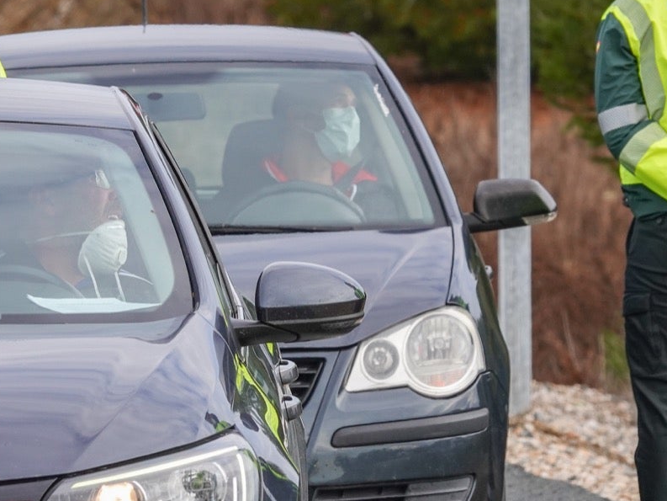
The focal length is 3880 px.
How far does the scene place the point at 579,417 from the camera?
67.4 ft

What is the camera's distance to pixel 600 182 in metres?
31.8

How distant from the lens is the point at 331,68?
1396cm

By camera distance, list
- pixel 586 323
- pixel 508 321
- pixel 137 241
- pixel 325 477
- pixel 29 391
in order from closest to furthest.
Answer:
1. pixel 29 391
2. pixel 137 241
3. pixel 325 477
4. pixel 508 321
5. pixel 586 323

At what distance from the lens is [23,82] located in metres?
9.86

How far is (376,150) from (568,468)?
4.79 metres

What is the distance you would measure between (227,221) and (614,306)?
14.2m

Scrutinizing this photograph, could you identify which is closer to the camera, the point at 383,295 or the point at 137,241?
the point at 137,241

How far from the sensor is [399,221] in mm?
12897

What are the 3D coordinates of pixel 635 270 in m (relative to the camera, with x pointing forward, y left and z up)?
(12.60, -0.98, -0.07)

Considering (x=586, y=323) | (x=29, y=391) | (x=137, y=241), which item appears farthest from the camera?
(x=586, y=323)

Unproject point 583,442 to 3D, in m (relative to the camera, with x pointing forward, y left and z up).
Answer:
(19.15, -1.23, -0.95)

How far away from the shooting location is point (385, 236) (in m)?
12.5

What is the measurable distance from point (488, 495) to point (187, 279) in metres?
3.17

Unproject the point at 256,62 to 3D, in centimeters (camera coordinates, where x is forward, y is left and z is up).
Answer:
(1395, 28, 67)

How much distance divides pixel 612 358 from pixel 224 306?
51.3 ft

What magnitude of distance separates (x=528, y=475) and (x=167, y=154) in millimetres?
8367

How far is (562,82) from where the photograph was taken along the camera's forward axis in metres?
28.2

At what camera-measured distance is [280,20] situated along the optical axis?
48.6m

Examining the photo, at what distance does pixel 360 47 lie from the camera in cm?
1433

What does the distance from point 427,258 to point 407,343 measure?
2.34 feet

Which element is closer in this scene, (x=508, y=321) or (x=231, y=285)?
(x=231, y=285)
